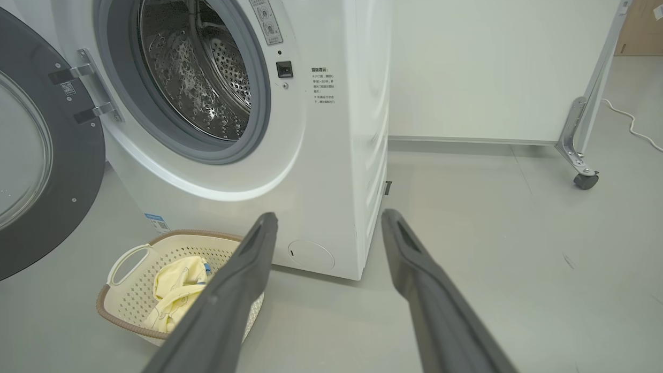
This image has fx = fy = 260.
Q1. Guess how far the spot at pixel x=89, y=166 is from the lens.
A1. about 485 millimetres

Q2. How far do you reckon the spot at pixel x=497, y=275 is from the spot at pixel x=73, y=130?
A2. about 889 millimetres

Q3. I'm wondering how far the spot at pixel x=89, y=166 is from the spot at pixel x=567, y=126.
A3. about 1309 millimetres

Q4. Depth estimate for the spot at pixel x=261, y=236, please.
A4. about 95 millimetres

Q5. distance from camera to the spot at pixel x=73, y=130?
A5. about 448 millimetres

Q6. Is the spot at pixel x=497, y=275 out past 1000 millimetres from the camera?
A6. no

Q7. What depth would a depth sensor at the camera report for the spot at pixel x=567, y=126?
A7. about 875 millimetres

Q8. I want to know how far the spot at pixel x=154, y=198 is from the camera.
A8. about 633 millimetres

